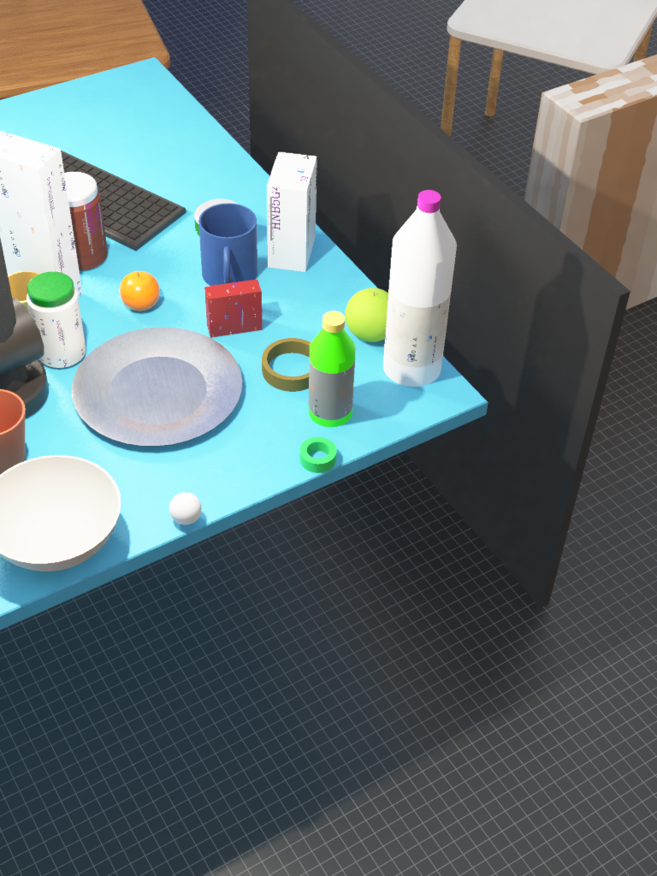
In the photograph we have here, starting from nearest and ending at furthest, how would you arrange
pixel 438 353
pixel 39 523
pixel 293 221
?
pixel 39 523 < pixel 438 353 < pixel 293 221

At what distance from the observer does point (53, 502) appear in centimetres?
168.4

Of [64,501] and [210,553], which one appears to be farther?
[210,553]

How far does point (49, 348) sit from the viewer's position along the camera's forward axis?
6.045ft

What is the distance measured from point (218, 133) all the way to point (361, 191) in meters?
0.30

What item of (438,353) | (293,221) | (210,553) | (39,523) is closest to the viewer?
(39,523)

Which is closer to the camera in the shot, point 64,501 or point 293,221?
point 64,501

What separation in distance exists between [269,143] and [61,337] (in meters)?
1.03

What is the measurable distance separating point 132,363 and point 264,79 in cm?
96.5

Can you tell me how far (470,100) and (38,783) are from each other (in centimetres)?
234.0

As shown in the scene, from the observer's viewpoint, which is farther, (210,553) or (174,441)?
(210,553)

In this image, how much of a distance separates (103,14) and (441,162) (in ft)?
4.13

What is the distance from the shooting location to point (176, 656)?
2312mm

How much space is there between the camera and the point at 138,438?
1765mm

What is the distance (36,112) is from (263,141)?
1.805 feet

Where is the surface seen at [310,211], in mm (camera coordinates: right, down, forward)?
(-28, -362, 2009)

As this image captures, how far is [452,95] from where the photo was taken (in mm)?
3135

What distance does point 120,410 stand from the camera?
1815mm

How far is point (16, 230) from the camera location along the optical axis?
6.138 feet

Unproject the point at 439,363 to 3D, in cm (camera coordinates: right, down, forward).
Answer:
(16.4, -11.1, 186.2)

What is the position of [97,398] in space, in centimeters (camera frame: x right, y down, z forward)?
(-33.4, -5.8, 182.3)

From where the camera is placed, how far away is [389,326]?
71.59 inches

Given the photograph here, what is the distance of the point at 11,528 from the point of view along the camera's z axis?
164.8 cm
